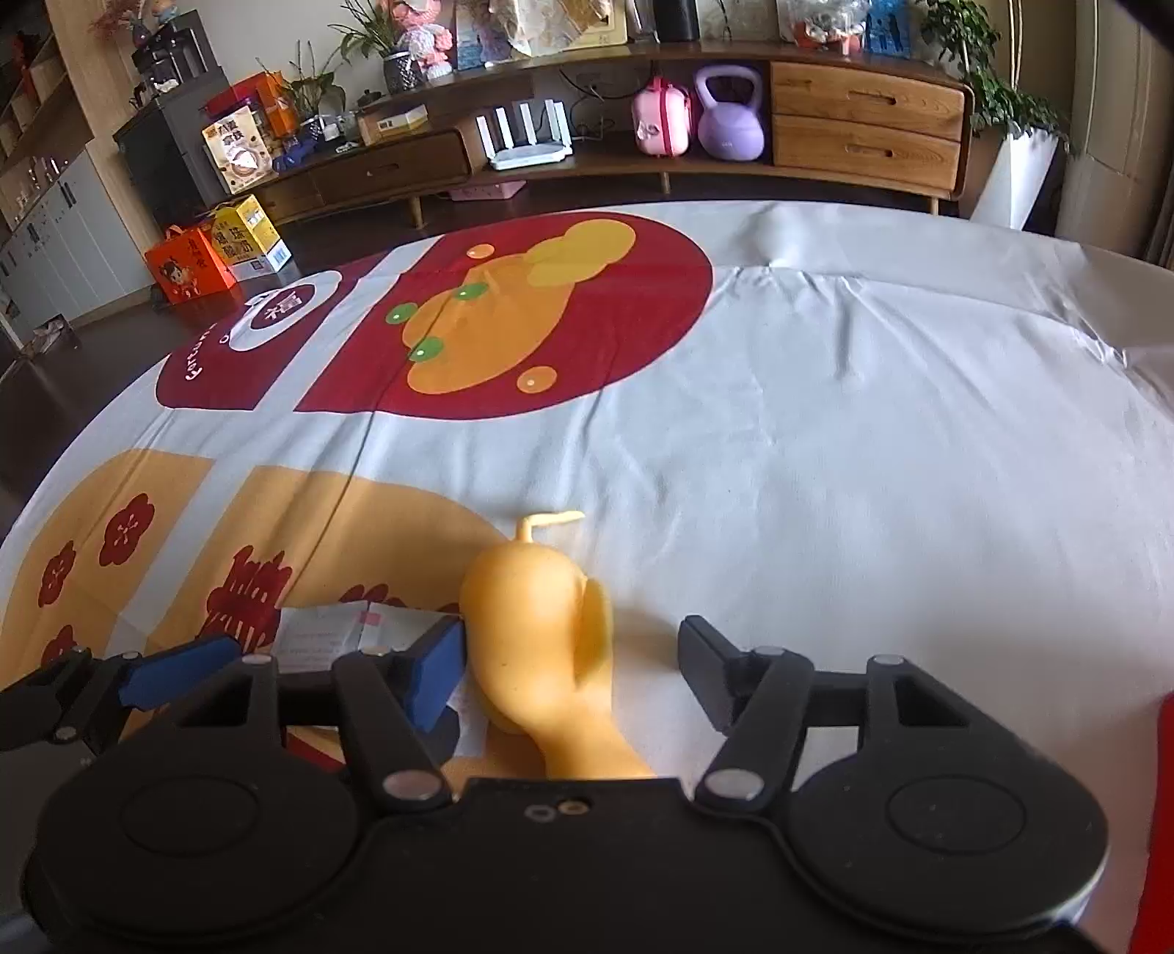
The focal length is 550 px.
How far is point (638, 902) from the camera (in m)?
0.043
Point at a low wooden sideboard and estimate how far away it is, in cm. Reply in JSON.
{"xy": [865, 125], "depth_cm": 92.8}
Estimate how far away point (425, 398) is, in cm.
25.3
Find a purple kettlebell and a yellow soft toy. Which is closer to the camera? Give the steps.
Purple kettlebell: pixel (729, 118), depth ≈ 104.5 cm
Yellow soft toy: pixel (533, 632), depth ≈ 13.9 cm
Comparison: 13.9 < 104.5
Answer: yellow soft toy
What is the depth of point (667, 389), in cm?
22.7
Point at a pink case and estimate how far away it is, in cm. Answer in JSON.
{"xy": [660, 118], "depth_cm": 109.3}
